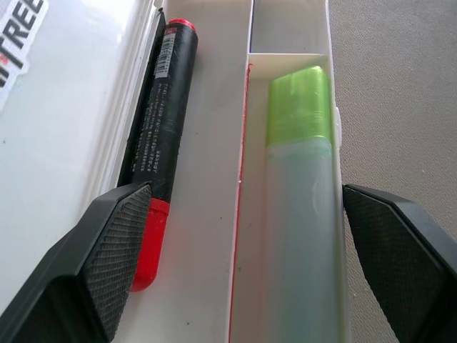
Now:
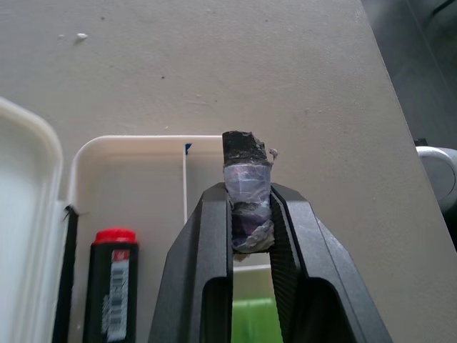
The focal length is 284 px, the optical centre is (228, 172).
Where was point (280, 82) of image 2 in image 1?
out of view
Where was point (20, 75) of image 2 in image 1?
out of view
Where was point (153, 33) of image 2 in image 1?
out of view
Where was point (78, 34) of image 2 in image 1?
out of view
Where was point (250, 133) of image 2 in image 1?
out of view
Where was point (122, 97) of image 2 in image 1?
out of view
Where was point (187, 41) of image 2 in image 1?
out of view
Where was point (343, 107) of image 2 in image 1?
out of view
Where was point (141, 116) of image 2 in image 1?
out of view
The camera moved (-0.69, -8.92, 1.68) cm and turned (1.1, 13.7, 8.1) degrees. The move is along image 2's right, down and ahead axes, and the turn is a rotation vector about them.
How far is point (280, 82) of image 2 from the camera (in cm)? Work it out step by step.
Same point in image 1: out of view, so can't triangulate
Estimated depth ~ 20.0 cm
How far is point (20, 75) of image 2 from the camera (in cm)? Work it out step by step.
Same point in image 1: out of view, so can't triangulate
Estimated depth ~ 17.9 cm
